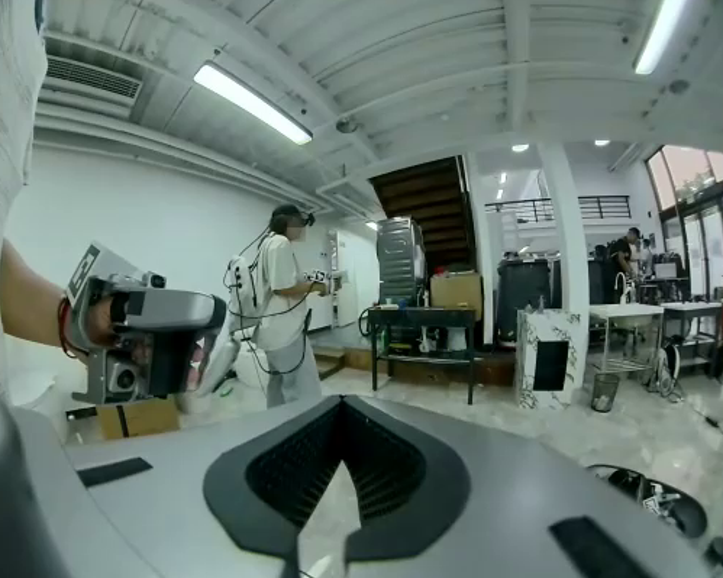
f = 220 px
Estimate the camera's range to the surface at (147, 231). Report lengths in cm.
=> 155.5cm.
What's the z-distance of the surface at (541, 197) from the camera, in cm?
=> 656.2cm.
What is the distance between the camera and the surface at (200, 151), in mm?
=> 1670mm.
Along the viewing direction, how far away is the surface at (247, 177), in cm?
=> 233.1cm.
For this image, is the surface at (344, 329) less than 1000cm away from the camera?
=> Yes.
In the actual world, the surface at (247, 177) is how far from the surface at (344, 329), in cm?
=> 331.0cm.
